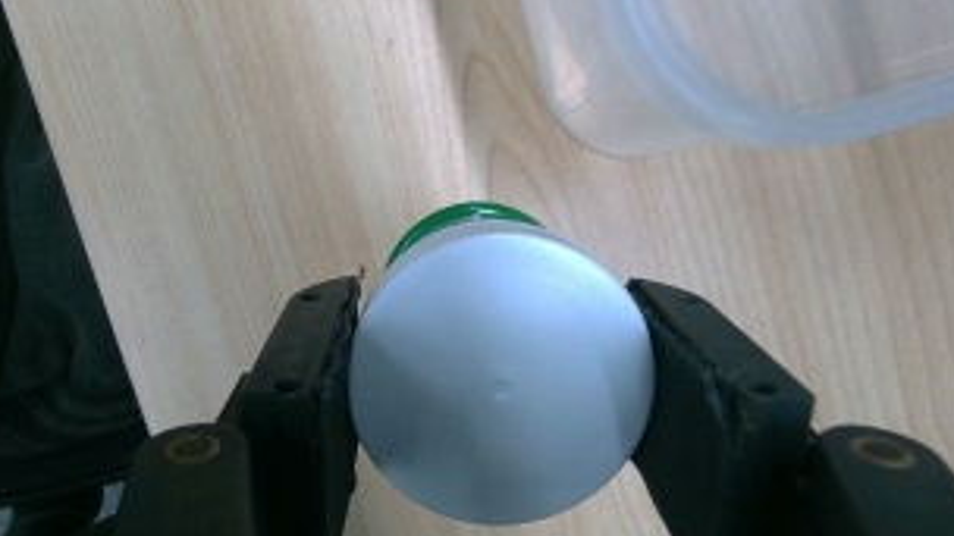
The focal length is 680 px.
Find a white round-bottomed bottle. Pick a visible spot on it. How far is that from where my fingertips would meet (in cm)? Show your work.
Where the fingertips would meet: pixel (485, 327), depth ≈ 11.2 cm
White round-bottomed bottle: pixel (497, 383), depth ≈ 8.4 cm
Forward = object depth − fingertip depth = 8.4 − 11.2 = -2.8 cm
Right of the fingertips ≈ -0.1 cm
Down from the fingertips ≈ 0.5 cm
Total distance = √(forward² + right² + down²) = √((-2.8)² + (-0.1)² + 0.5²) = 2.8 cm
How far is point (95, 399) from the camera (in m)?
0.332
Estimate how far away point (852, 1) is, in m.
0.209
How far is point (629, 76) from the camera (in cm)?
21.1
